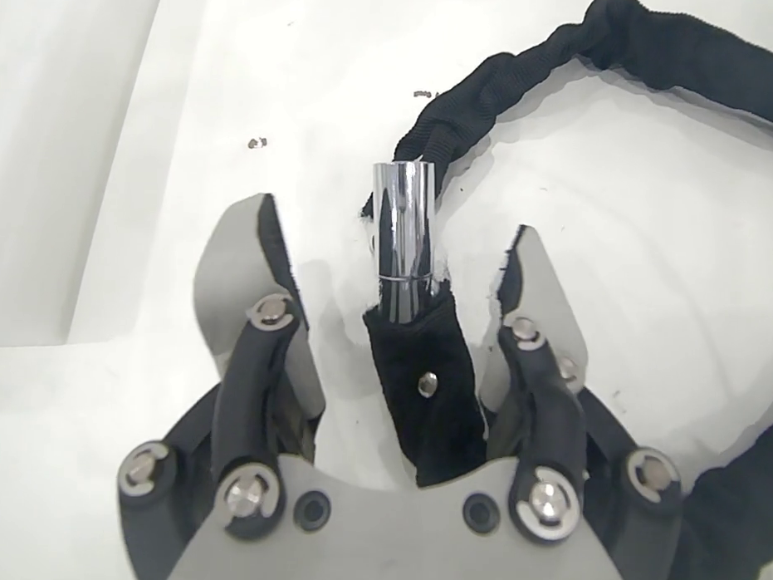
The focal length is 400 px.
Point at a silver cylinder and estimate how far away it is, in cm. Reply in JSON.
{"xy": [406, 193], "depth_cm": 11.3}
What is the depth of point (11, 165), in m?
0.148
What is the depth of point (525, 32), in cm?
18.4
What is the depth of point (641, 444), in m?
0.117
